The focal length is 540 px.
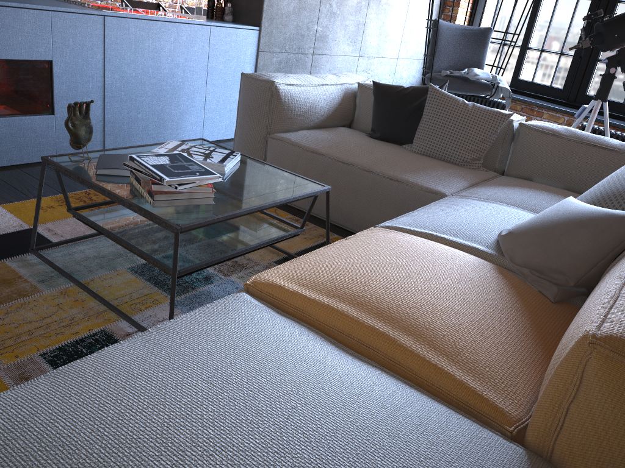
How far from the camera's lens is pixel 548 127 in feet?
9.41

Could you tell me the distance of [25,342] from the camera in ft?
5.30

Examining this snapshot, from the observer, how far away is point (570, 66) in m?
5.26

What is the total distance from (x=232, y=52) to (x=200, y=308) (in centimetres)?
300

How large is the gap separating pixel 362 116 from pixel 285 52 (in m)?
1.28

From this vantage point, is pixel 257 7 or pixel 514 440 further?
pixel 257 7

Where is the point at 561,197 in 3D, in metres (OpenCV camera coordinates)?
(1.14, -0.18, 2.48)

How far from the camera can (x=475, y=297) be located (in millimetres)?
1438

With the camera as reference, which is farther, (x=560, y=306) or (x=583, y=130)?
(x=583, y=130)

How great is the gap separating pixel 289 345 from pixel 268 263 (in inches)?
46.5

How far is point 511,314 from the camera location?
1.41m

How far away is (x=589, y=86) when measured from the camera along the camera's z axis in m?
5.16

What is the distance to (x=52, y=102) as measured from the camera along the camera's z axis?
3010 millimetres

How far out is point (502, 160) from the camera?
120 inches

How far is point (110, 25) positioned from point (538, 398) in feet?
9.85

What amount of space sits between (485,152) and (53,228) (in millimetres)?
2178

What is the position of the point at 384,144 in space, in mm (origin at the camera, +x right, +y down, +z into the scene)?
(401, -519, 3024)

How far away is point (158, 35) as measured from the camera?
11.0 ft

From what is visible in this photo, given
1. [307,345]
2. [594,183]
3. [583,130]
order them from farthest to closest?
[583,130] > [594,183] > [307,345]

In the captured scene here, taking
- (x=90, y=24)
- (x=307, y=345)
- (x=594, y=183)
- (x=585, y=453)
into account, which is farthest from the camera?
(x=90, y=24)

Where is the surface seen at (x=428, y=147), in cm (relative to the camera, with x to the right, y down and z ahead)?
(62, -49, 291)

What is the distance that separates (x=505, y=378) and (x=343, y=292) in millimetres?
435

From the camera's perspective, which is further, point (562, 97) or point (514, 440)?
point (562, 97)
